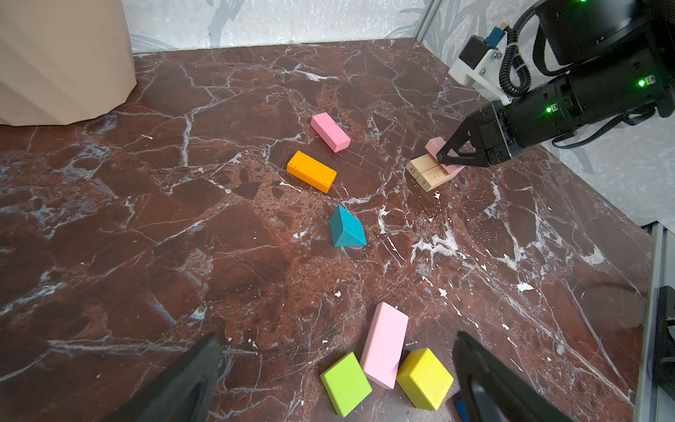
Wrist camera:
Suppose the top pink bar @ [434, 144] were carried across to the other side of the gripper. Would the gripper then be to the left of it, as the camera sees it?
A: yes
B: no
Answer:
B: no
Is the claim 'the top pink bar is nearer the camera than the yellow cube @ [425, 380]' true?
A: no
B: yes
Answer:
A: no
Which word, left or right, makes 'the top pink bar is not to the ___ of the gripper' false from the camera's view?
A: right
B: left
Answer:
A: right
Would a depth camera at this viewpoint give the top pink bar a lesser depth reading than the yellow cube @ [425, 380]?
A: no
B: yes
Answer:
A: no
